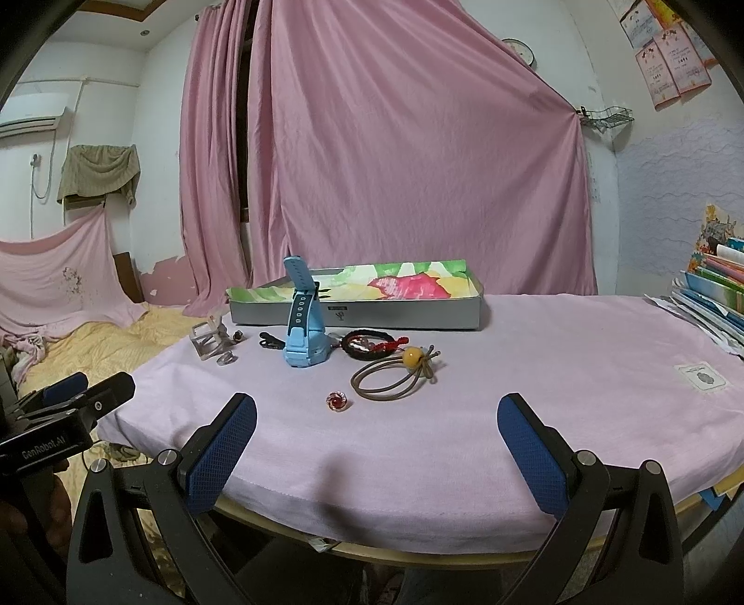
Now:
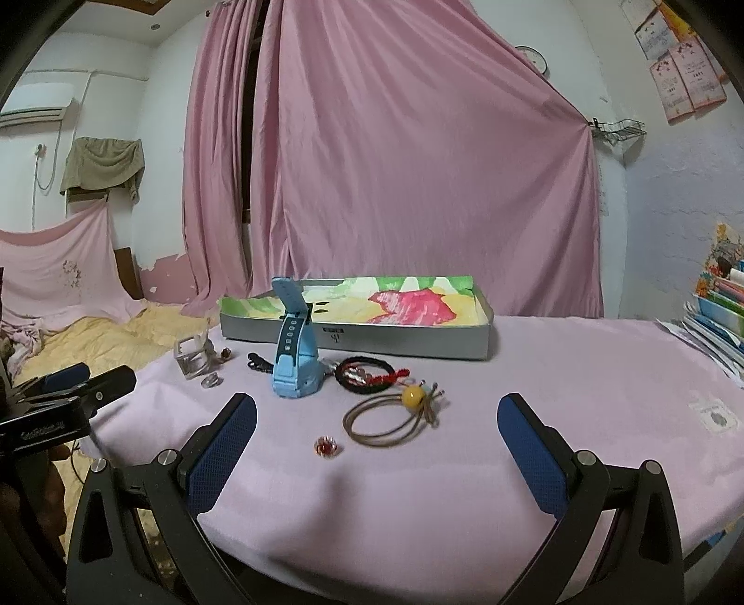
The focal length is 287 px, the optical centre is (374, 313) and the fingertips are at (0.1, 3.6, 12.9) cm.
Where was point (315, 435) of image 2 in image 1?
[327, 392]
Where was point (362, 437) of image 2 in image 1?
[369, 392]
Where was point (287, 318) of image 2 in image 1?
[297, 295]
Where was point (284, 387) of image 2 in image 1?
[296, 357]
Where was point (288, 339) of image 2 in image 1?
[298, 313]
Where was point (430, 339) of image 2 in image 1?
[425, 312]
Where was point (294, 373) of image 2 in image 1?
[305, 343]
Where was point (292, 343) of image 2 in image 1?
[303, 316]
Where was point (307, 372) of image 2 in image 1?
[316, 343]
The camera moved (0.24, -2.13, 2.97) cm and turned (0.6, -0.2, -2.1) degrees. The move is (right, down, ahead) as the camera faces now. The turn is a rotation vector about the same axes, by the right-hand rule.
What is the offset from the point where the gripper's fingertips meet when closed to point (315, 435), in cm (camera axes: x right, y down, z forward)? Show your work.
Same point in image 1: (327, 392)
Lens distortion: too large to triangulate
Depth by eye ≈ 18.3 cm
Right of the camera ≈ -4.1 cm
Down from the camera ≈ 8.4 cm
From the fingertips = (right, down, depth) - fingertips = (-4.1, 8.4, 18.3) - (0.1, 3.6, 12.9) = (-4.2, 4.8, 5.4) cm
If I closed now, would that point be between the fingertips? no
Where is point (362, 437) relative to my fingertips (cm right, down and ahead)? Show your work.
Same point in image 1: (369, 392)
Lens distortion: too large to triangulate
Depth by eye ≈ 18.2 cm
Right of the camera ≈ -0.8 cm
Down from the camera ≈ 8.4 cm
From the fingertips = (right, down, depth) - fingertips = (-0.8, 8.4, 18.2) - (0.1, 3.6, 12.9) = (-0.9, 4.8, 5.3) cm
If I closed now, would that point be between the fingertips? no
